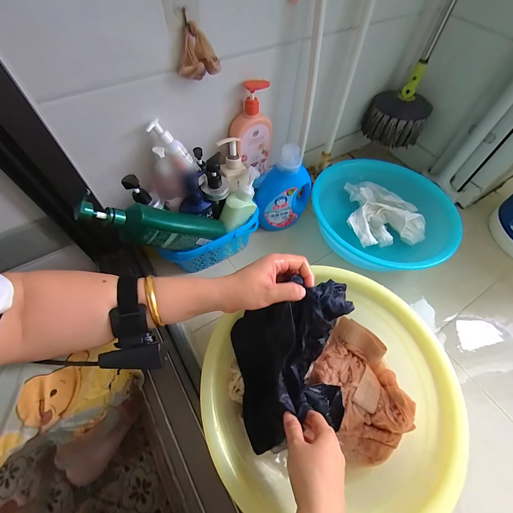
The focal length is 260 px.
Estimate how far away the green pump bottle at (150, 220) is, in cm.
49.0
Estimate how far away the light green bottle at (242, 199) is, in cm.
58.0
